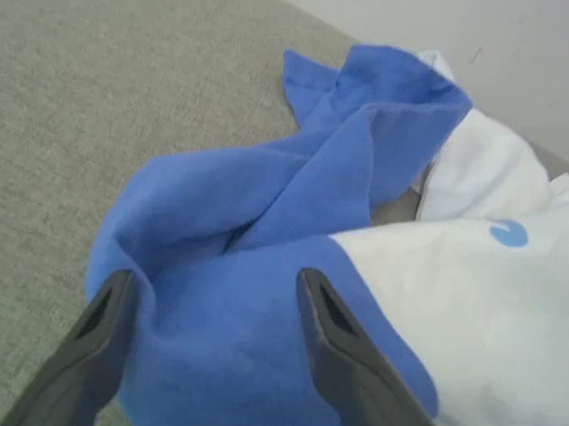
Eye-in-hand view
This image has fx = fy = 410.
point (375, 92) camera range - 23.0 cm.
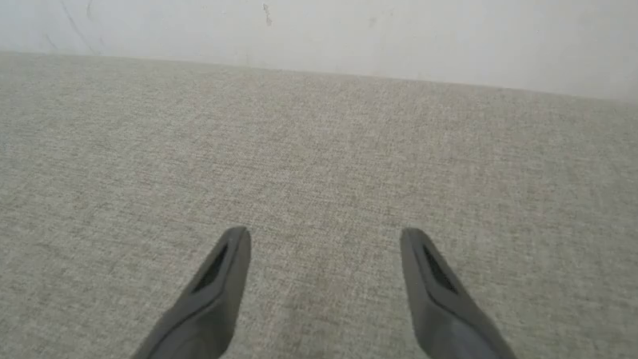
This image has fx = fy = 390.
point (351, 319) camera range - 12.7 cm.
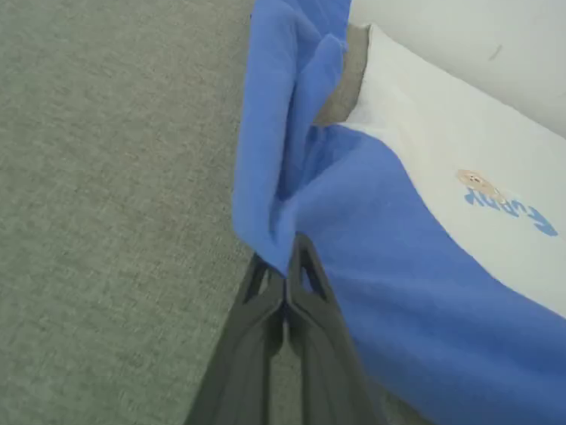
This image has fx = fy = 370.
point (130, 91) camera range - 18.3 cm.
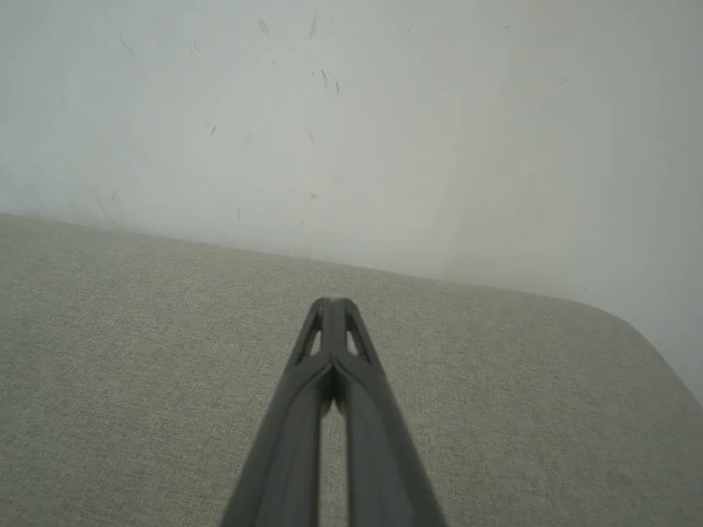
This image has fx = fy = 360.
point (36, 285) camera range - 34.3 cm.
